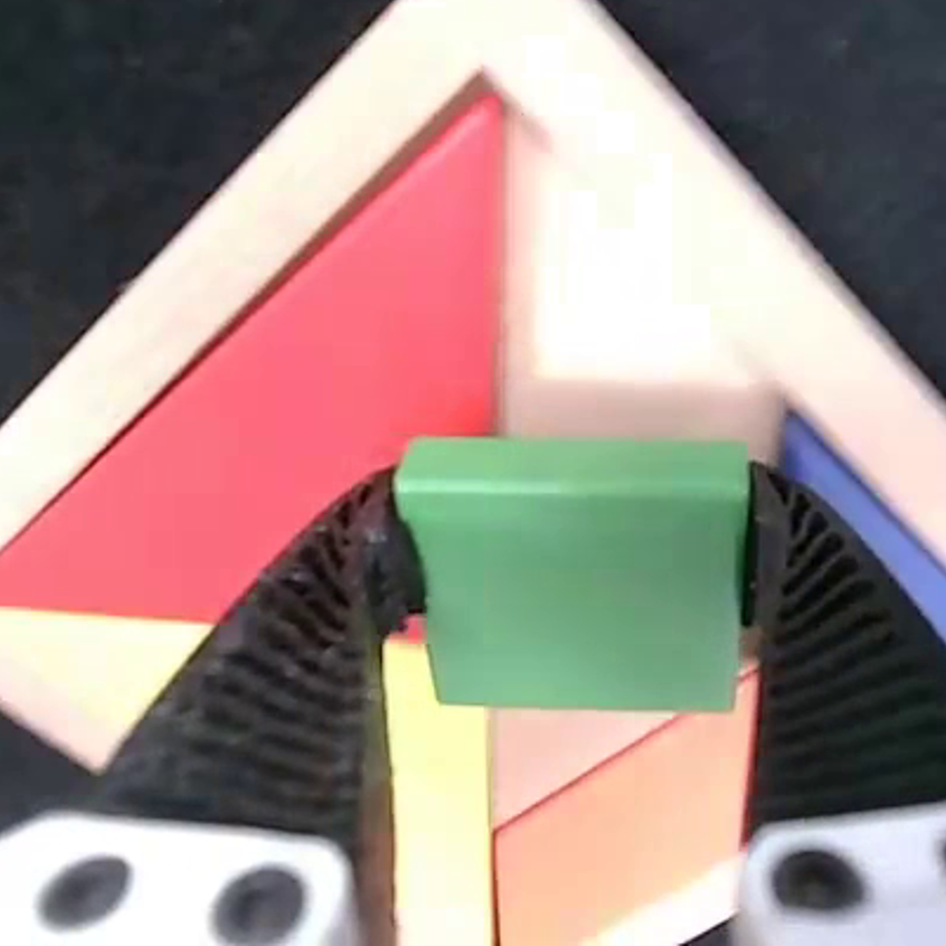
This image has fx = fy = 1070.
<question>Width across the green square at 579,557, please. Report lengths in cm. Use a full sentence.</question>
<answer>The real width of the green square at 579,557 is roughly 3.7 cm.</answer>
